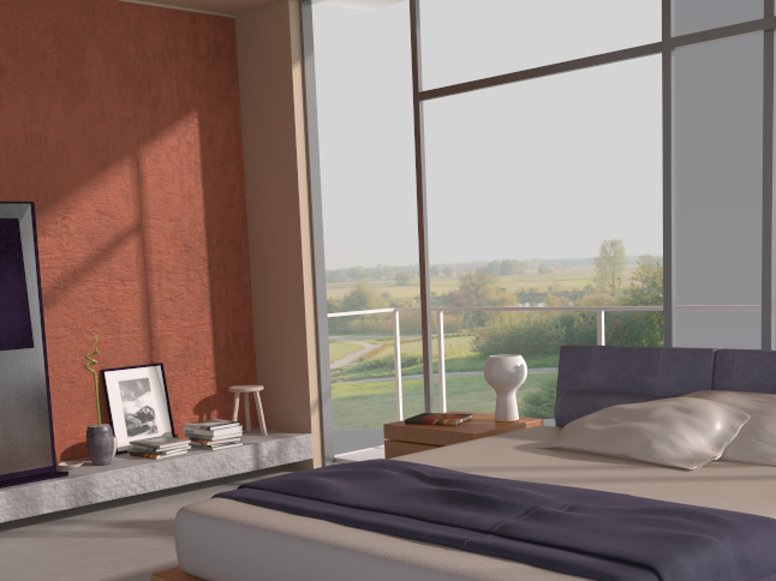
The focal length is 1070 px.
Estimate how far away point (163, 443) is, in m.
6.79
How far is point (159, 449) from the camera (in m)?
6.79
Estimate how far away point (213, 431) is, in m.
7.03
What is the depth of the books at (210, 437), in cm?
705.1
